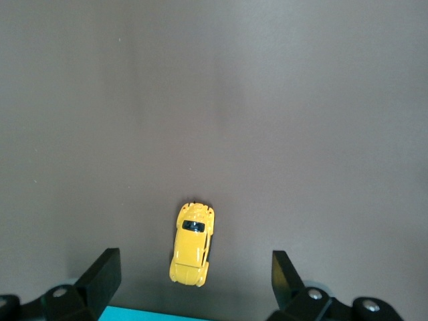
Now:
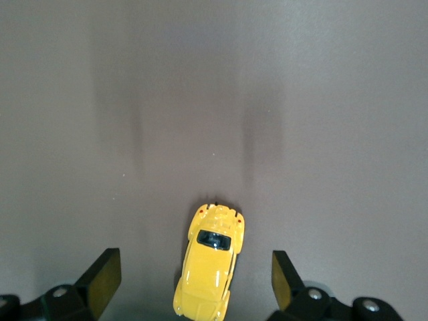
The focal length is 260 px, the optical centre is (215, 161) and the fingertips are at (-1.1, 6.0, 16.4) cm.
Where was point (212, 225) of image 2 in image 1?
[192, 216]
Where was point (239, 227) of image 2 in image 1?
[210, 217]
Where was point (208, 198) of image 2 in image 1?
[188, 199]
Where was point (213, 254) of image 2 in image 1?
[194, 236]
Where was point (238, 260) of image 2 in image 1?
[212, 240]
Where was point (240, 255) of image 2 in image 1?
[213, 236]
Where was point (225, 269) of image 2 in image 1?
[202, 246]
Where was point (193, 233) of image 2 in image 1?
[179, 223]
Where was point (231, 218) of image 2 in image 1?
[205, 211]
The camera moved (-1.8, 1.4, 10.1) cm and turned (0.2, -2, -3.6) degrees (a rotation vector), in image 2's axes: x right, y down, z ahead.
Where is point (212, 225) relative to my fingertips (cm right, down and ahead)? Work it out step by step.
Match in image 1: (192, 216)
Lens distortion: small
Corrected for the turn = (192, 216) rotated by (-0.2, 2, 3.6) degrees = (198, 216)
Disparity in x = 198 - 212 = -14 px
Pixels from centre = 198 - 215 = -17 px
Depth = (focal length * move right - pixels from centre * move ahead) / disparity = (260 * (-1.8) - (-17) * 10.1) / (-14) = (-468 - (-171.7)) / (-14) = -296.3 / (-14) = 21.2 cm
Right of the camera = (x - centre x) * depth / focal length = (212 - 215) * 21.2 / 260 = -0.2 cm
Down from the camera = (y - centre y) * depth / focal length = (225 - 161) * 21.2 / 260 = 5.2 cm
Offset = (right, down, depth) - fingertips = (-0.2, 5.2, 21.2) - (-1.1, 6.0, 16.4) = (0.9, -0.8, 4.8) cm
Would the fingertips close on that exact spot? no
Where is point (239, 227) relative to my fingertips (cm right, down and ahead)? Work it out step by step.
Match in image 1: (210, 217)
Lens distortion: small
Corrected for the turn = (210, 217) rotated by (-0.2, 2, 3.6) degrees = (216, 218)
Disparity in x = 216 - 239 = -23 px
Pixels from centre = 216 - 215 = 1 px
Depth = (focal length * move right - pixels from centre * move ahead) / disparity = (260 * (-1.8) - 1 * 10.1) / (-23) = (-468 - 10.1) / (-23) = -478.1 / (-23) = 20.8 cm
Right of the camera = (x - centre x) * depth / focal length = (239 - 215) * 20.8 / 260 = 1.9 cm
Down from the camera = (y - centre y) * depth / focal length = (227 - 161) * 20.8 / 260 = 5.3 cm
Offset = (right, down, depth) - fingertips = (1.9, 5.3, 20.8) - (-1.1, 6.0, 16.4) = (3.0, -0.7, 4.4) cm
Would the fingertips close on that exact spot? no
